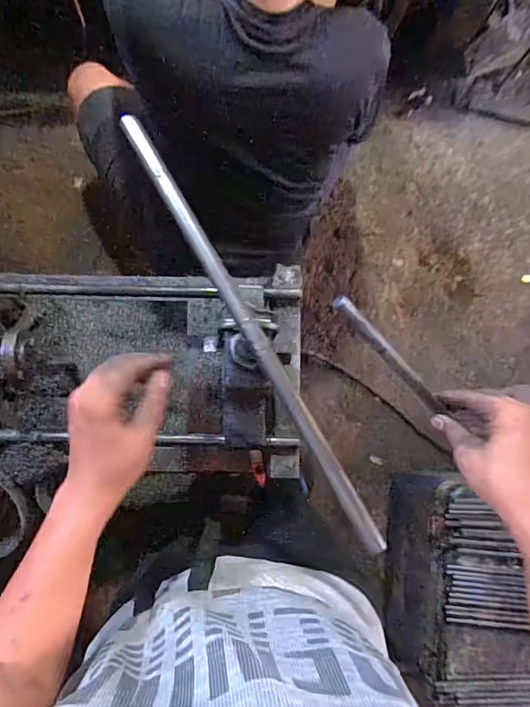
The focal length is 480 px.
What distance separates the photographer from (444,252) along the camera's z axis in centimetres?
149.8

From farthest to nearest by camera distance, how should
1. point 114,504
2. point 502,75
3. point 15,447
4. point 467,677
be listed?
point 502,75
point 467,677
point 15,447
point 114,504

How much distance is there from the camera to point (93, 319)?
111.2cm

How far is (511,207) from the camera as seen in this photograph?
152.2 centimetres

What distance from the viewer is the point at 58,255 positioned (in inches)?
52.34

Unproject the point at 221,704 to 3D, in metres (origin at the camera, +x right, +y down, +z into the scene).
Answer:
(-0.027, 0.222, 0.274)

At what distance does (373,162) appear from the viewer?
1514 millimetres

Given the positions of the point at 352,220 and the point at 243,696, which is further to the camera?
the point at 352,220

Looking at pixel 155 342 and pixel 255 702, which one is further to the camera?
pixel 155 342

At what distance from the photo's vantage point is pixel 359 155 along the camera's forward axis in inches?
59.78

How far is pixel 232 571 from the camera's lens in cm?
50.0

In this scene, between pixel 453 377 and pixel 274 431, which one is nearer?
pixel 274 431

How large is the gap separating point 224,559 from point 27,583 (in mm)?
254

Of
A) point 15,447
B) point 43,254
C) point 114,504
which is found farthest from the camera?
point 43,254

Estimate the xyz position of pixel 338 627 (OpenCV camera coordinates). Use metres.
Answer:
(0.060, 0.229, 0.376)

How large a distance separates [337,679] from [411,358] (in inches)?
47.94

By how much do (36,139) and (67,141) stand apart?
0.085 m

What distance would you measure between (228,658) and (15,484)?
18.13 inches

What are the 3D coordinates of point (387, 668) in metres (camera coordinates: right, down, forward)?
(0.091, 0.237, 0.339)

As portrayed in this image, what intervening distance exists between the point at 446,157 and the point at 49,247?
3.921 ft

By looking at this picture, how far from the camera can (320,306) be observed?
4.623 feet

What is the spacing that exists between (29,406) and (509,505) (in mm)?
574

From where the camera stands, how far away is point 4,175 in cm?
134.3
